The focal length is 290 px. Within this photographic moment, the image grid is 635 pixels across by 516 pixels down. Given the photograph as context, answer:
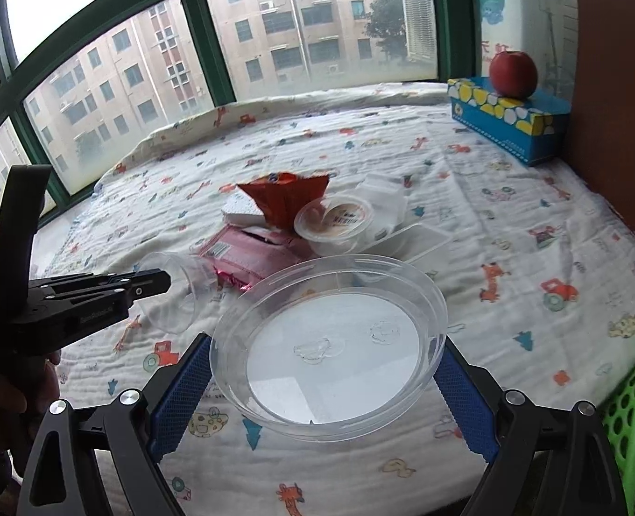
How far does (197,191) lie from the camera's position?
452 mm

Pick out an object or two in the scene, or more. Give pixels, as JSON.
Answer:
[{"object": "clear round plastic lid", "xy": [334, 344]}]

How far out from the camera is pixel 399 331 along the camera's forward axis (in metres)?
0.120

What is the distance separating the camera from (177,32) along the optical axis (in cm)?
45.7

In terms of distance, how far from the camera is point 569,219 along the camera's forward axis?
24.6 centimetres

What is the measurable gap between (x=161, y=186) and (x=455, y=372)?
59.0 cm

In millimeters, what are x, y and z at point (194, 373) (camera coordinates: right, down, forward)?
(-46, 42, 93)

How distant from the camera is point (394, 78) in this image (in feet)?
2.135

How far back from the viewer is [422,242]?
0.276 m

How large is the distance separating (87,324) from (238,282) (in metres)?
0.155

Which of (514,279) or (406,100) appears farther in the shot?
(406,100)

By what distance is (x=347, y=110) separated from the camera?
0.581 metres

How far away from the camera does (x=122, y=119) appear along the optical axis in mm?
570

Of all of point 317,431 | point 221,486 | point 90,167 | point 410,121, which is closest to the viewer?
point 317,431

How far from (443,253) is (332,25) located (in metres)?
0.627

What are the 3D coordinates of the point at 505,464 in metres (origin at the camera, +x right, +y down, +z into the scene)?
(0.043, 0.048, 0.043)

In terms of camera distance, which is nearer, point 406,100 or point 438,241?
point 438,241
